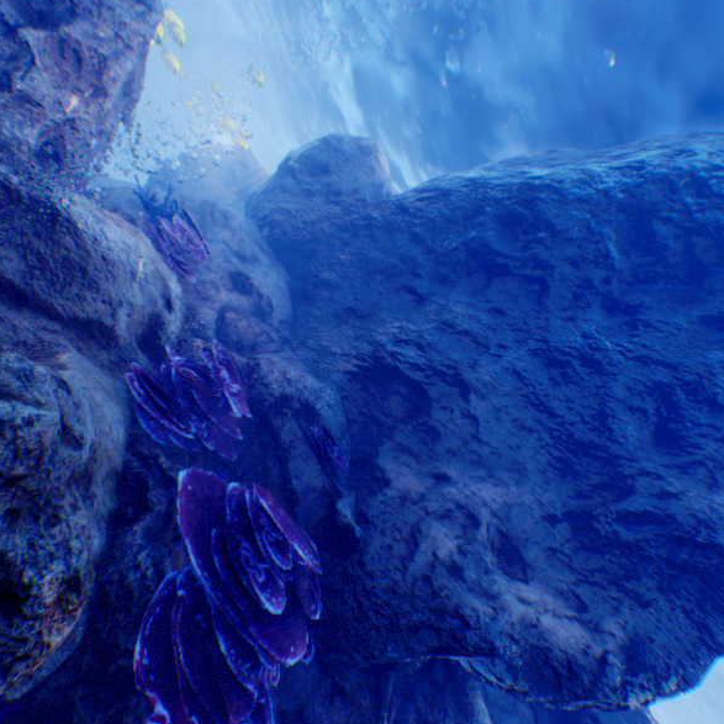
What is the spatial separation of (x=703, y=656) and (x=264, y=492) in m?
4.50

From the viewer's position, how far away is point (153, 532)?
3.45m

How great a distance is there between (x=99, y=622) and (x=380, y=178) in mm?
8983

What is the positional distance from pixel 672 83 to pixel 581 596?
909 centimetres

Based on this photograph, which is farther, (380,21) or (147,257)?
(380,21)

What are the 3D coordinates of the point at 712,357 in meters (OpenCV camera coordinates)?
(4.82, -0.07, 5.59)

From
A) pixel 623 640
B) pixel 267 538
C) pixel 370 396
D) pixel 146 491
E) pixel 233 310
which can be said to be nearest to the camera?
pixel 267 538

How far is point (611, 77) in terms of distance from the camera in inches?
331

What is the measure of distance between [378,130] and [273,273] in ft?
46.1

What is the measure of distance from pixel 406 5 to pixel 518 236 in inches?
417

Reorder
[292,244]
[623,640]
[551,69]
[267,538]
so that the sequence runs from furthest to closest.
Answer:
[551,69] > [292,244] > [623,640] > [267,538]

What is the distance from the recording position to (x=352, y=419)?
5977 mm

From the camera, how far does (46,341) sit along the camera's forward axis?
11.3ft

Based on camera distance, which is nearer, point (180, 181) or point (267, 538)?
point (267, 538)

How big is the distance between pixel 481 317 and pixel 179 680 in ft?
18.9

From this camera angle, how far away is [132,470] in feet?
11.6

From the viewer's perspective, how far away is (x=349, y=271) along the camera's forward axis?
7722 mm

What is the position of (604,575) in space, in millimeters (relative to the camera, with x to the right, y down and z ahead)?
(2673, 2352, 4468)

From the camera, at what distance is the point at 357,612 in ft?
12.9

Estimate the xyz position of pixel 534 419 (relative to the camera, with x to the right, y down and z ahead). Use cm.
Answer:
(247, 83, 575)

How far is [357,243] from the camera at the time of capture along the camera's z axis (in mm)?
7869

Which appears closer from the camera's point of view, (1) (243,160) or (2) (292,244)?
(2) (292,244)

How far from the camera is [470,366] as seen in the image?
6.04 m
